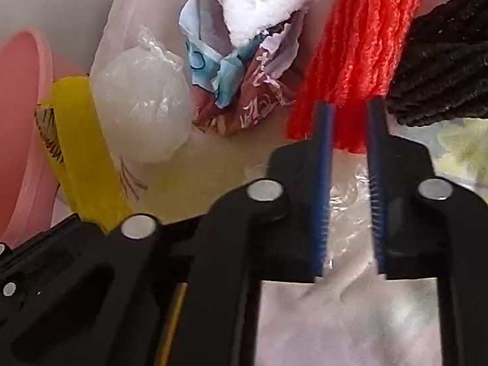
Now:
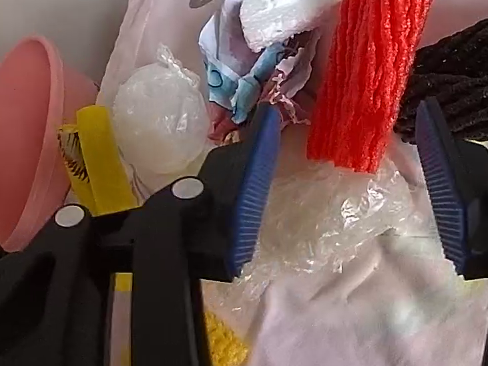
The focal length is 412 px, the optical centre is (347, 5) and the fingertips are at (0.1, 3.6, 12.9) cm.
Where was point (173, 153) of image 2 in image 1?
[155, 141]
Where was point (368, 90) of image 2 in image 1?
[360, 65]
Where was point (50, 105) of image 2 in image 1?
[39, 96]
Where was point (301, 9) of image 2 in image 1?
out of view
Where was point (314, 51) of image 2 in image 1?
[301, 27]
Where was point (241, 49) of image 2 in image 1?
[223, 27]
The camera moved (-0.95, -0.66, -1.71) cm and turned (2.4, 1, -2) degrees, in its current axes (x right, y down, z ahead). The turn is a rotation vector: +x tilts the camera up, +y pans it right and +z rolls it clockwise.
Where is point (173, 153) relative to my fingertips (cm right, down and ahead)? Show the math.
Match in image 1: (155, 141)
Lens distortion: too large to triangulate
Depth ≈ 19.6 cm
Right of the camera ≈ -9.3 cm
Down from the camera ≈ 7.9 cm
From the fingertips = (right, down, depth) - fingertips = (-9.3, 7.9, 19.6) - (0.1, 3.6, 12.9) = (-9.4, 4.3, 6.7) cm
If I closed now, would that point be between the fingertips? no
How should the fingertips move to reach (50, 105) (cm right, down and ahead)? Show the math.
Match in image 1: (39, 96)
Lens distortion: too large to triangulate
Depth ≈ 24.5 cm
Right of the camera ≈ -22.5 cm
Down from the camera ≈ 7.6 cm
From the fingertips = (right, down, depth) - fingertips = (-22.5, 7.6, 24.5) - (0.1, 3.6, 12.9) = (-22.6, 4.0, 11.6) cm
If I closed now, would that point be between the fingertips? no
